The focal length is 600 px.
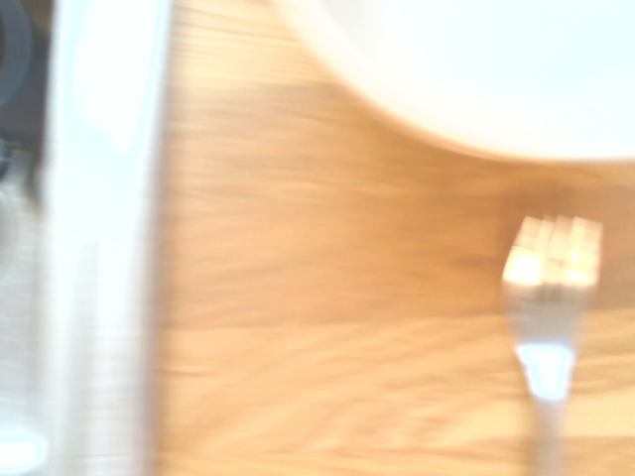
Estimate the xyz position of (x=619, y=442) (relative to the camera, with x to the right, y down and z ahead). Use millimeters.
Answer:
(112, 78, 226)

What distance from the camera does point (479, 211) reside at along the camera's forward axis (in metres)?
0.23

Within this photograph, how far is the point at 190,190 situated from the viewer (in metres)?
0.23

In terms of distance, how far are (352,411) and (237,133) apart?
115 millimetres

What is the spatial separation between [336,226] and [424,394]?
0.07 m

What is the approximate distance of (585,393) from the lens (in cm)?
22.7

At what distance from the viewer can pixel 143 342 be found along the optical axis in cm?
23.1

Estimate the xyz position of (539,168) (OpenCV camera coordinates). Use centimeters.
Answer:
(8.4, -2.5, 23.2)

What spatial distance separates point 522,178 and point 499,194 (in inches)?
0.43

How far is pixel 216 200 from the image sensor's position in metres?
0.23

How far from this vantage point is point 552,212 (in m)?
0.23

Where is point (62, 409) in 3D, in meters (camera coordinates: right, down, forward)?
(-0.097, 0.067, 0.230)

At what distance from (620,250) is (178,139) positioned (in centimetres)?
17.4

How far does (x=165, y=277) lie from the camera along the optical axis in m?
0.23

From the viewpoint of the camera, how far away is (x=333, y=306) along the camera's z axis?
22.9 cm

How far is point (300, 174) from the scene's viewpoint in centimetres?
23.2

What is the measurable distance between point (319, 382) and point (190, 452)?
5.5 centimetres

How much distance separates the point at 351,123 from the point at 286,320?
0.08 meters
